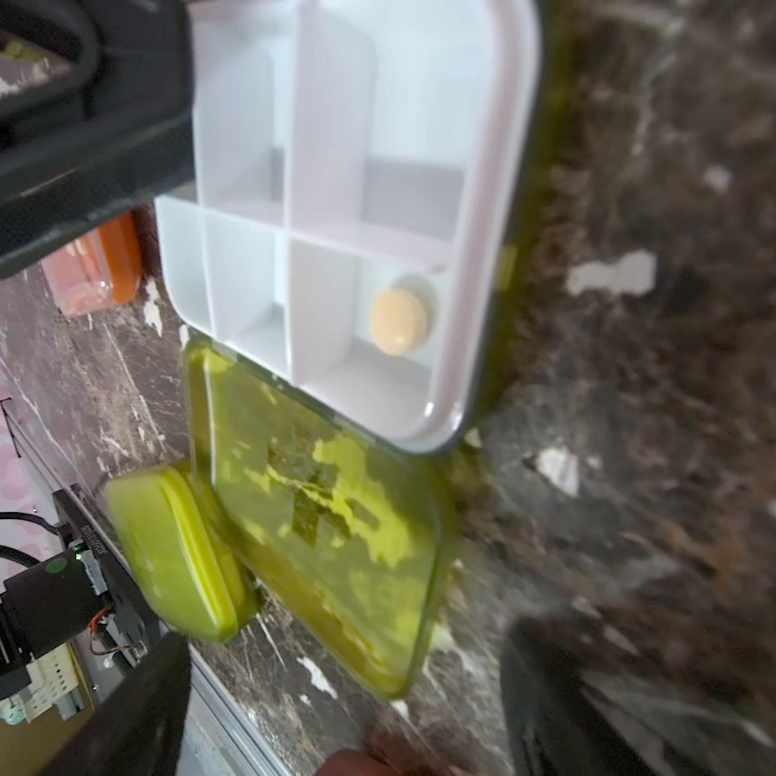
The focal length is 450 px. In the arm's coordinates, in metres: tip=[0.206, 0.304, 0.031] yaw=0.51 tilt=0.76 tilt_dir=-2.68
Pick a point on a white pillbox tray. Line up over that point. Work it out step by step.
White pillbox tray: pixel (248, 276)
Where the gripper would land: (414, 585)
Gap right in the image ≈ -0.040 m
Gap up in the image ≈ 0.068 m
Image right, in the arm's axes = (cos(yaw), sin(yaw)) = (cos(0.51), sin(0.51)) = (0.873, 0.488)
Image up, in the arm's axes = (-sin(yaw), cos(yaw)) = (-0.488, 0.873)
Move = gap right × image right + gap up × image up = -0.040 × (0.873, 0.488) + 0.068 × (-0.488, 0.873) = (-0.068, 0.040) m
Target = tip + move = (0.206, 0.304) + (-0.068, 0.040) = (0.138, 0.344) m
Distance to move = √((-0.068)² + 0.040²) = 0.079 m
Lined up before moving (within 0.02 m)? 0.079 ≥ 0.02, so no
